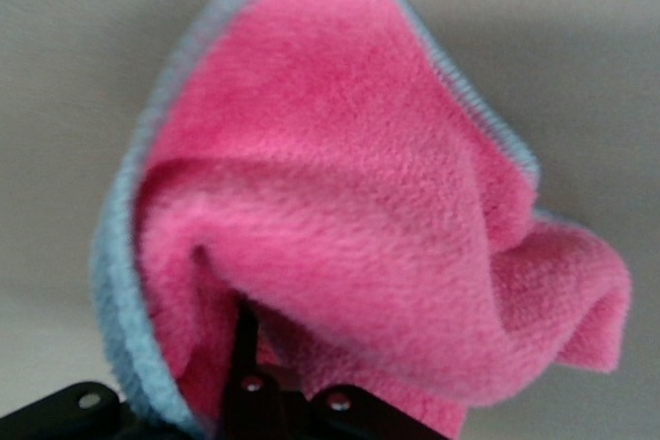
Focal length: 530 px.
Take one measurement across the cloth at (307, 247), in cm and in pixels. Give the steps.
True span ≈ 13.4 cm
Endpoints: (161, 74), (459, 428)
Span in the image = √((459 − 161)² + (428 − 74)²) = 463 px
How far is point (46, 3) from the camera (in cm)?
15.0
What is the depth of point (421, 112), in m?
0.143
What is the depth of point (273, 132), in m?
0.135
